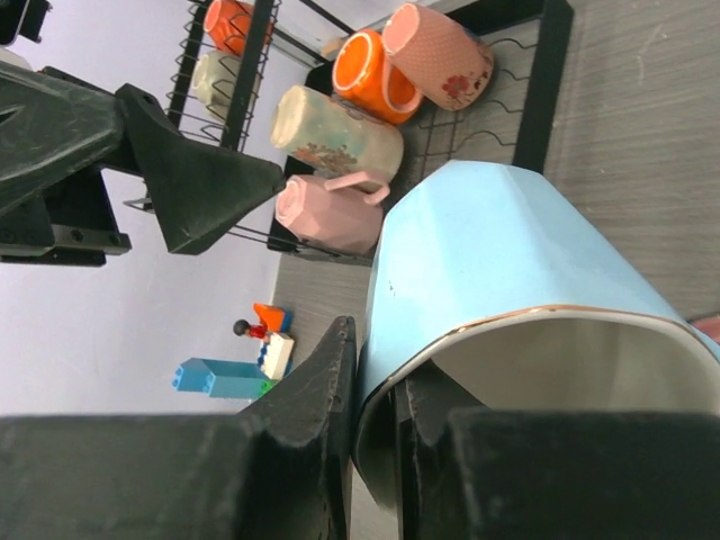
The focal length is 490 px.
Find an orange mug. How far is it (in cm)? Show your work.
Location: (369, 77)
Edges: (344, 44), (398, 124)
Span in pixels = sqrt((398 - 344)^2 + (124 - 44)^2) = 97 px
Actual span: about 11.3 cm
Depth = focal length * actual span / span in pixels = 490 * 11.3 / 97 = 57.1 cm
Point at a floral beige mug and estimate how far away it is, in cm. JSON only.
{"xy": [335, 129], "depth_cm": 53.9}
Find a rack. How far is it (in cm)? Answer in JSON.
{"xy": [538, 101], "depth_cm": 43.7}
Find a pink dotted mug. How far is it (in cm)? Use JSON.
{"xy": [438, 51], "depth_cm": 47.7}
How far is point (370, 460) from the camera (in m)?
0.11
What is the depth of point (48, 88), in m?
0.14
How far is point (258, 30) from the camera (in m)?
0.46
